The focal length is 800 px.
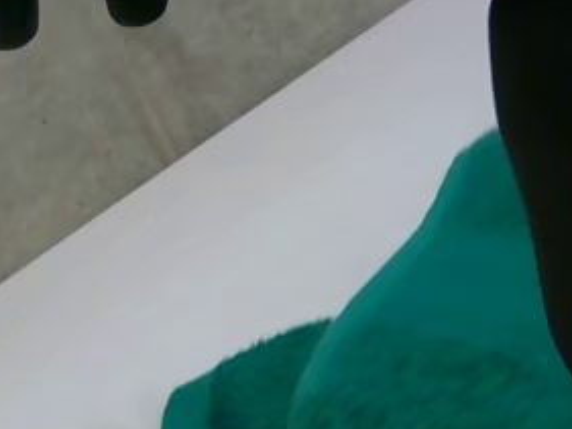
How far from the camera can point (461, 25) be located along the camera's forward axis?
701mm

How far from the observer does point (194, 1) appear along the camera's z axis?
670 millimetres

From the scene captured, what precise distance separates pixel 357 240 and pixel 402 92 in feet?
0.596

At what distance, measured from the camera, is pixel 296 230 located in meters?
0.522

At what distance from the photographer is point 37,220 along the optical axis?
630 millimetres

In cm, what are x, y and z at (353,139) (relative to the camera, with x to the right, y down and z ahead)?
(4.6, -5.2, 59.9)

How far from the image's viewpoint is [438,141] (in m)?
0.561

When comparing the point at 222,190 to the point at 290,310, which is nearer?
the point at 290,310

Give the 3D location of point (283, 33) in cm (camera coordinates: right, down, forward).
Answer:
(-0.5, -15.3, 71.8)

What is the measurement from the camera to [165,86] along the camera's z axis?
26.35 inches

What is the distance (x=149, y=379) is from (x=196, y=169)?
24.6 centimetres

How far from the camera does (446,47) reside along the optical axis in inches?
26.67

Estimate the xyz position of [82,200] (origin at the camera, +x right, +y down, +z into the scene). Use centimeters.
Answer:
(-16.7, -1.2, 64.6)

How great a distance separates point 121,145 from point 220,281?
21.0 centimetres

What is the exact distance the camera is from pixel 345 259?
48.2 centimetres

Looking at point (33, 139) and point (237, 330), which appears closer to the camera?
point (237, 330)

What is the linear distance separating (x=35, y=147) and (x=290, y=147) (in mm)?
198

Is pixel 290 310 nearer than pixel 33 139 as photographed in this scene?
Yes

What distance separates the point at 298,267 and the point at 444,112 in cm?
17.9

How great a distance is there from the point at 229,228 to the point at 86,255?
12.4 centimetres

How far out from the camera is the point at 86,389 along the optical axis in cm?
44.7
